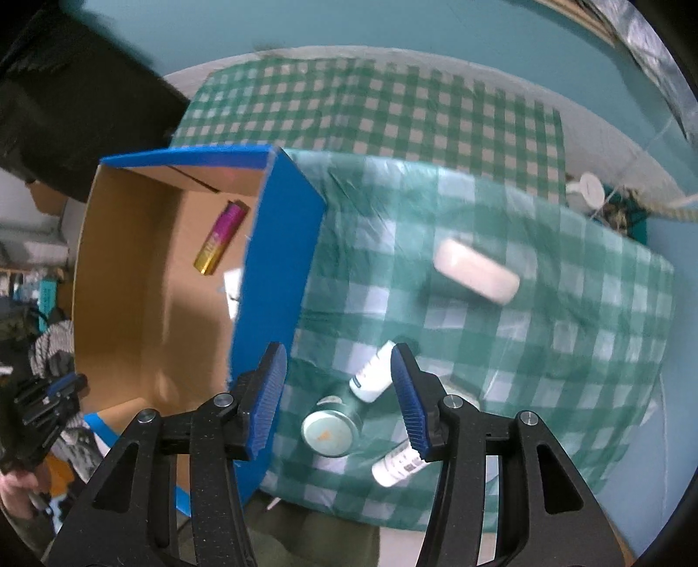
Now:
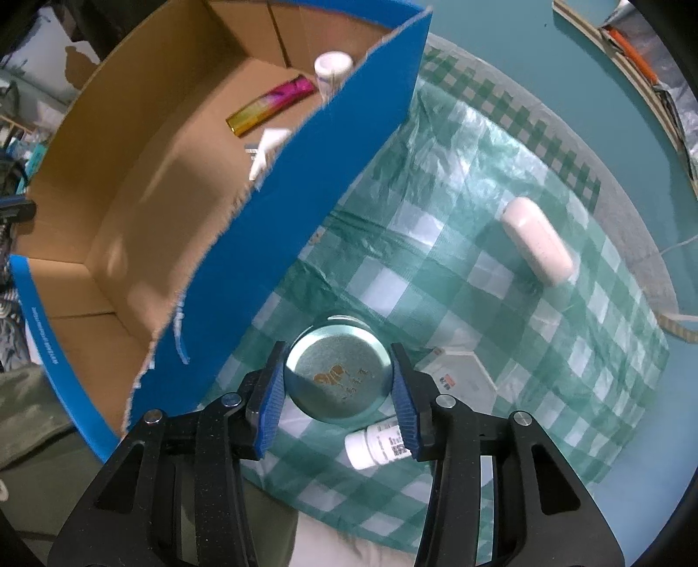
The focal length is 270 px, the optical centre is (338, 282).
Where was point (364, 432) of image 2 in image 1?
[383, 460]
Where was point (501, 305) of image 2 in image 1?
[463, 333]
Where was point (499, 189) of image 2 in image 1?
[430, 230]
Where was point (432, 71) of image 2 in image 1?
[357, 84]
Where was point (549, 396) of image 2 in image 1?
[543, 382]
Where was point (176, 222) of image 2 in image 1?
[196, 353]
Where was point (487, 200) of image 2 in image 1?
[421, 249]
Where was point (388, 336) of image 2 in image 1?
hidden
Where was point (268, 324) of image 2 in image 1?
[290, 406]
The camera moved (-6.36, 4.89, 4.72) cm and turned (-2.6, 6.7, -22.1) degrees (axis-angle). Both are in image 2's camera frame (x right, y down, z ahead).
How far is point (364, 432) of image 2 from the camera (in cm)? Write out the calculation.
Same point in image 1: (383, 460)
Lens distortion: too large to triangulate
Depth by eye ~ 16.6 cm
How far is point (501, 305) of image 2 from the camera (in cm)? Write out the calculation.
Same point in image 1: (463, 333)
Lens distortion: too large to triangulate
Depth by eye ~ 17.7 cm
